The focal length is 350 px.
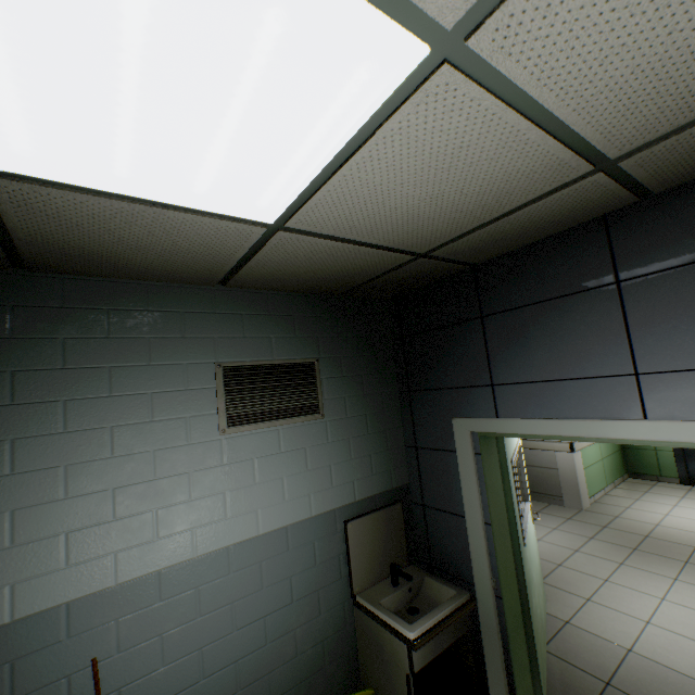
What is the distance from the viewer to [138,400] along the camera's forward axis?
2021mm

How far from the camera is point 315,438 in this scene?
2645 mm

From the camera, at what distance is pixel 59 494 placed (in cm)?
176

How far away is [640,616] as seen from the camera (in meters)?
3.39

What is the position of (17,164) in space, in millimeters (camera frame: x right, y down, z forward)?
(-1002, -556, 1057)

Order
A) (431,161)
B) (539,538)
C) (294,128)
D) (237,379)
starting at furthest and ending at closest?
(539,538) > (237,379) > (431,161) > (294,128)

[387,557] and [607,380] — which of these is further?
[387,557]

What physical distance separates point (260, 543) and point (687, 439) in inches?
95.4

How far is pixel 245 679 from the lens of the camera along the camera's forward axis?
2125 millimetres

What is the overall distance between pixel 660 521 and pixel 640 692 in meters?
3.63

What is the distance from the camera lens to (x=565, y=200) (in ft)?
5.48

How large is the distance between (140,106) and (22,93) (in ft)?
0.83

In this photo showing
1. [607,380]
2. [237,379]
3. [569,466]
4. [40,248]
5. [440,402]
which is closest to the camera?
[40,248]

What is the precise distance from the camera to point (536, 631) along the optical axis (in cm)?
272

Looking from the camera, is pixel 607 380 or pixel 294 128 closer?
pixel 294 128

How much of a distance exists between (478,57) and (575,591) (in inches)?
199

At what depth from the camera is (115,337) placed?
79.0 inches

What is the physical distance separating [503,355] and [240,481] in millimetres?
1947

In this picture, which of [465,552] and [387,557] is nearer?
[465,552]

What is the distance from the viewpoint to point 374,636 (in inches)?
94.7

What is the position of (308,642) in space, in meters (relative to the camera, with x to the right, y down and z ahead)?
(-0.26, 2.02, 2.38)

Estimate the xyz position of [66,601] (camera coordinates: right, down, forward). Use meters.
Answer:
(-1.39, 1.26, 1.72)

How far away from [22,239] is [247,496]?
1.81 m
